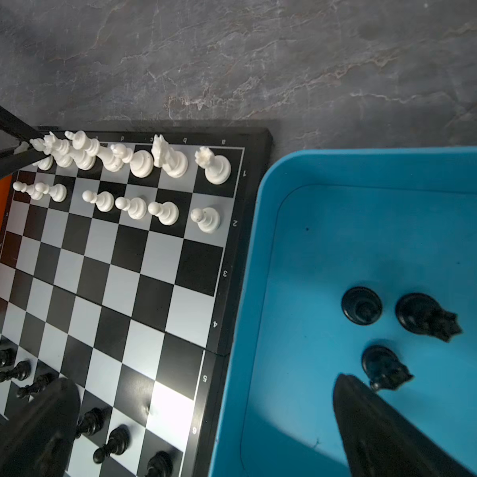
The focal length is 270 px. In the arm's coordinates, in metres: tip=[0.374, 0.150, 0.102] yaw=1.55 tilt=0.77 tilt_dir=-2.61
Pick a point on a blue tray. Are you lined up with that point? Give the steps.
Blue tray: at (369, 165)
Where the gripper would land if it went straight down: (240, 359)
Error right in the picture ≈ 0.062 m
Error up in the picture ≈ 0.084 m
Picture right, in the arm's axes = (cos(yaw), sin(yaw)) = (cos(1.55), sin(1.55)) = (0.021, 1.000)
Picture up, in the arm's axes = (-sin(yaw), cos(yaw)) = (-1.000, 0.021)
Move = error right · picture right + error up · picture up = 0.062 · (0.021, 1.000) + 0.084 · (-1.000, 0.021) = (-0.083, 0.064) m
New position = tip + move = (0.374, 0.150) + (-0.083, 0.064) = (0.291, 0.214) m
Length of the move = √((-0.083)² + 0.064²) = 0.105 m
Lined up (within 0.02 m)? 0.105 ≥ 0.02, so no
